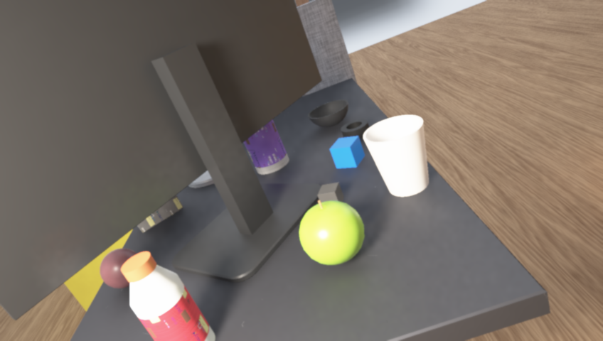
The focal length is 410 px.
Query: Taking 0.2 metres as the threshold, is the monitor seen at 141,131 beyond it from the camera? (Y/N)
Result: Y
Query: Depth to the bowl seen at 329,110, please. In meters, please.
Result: By my estimate, the bowl seen at 329,110 is 0.952 metres from the camera.
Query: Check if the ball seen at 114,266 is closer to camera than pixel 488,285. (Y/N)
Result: N
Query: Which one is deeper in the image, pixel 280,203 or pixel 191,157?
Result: Looking at pixel 191,157 and pixel 280,203, the one further back is pixel 280,203.
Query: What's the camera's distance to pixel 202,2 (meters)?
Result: Seen from the camera, pixel 202,2 lies at a depth of 0.572 metres.
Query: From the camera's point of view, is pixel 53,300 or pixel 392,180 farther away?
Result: Checking pixel 392,180 against pixel 53,300, the farther from the camera turns out to be pixel 53,300.
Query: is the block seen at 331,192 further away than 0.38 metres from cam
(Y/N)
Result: Y
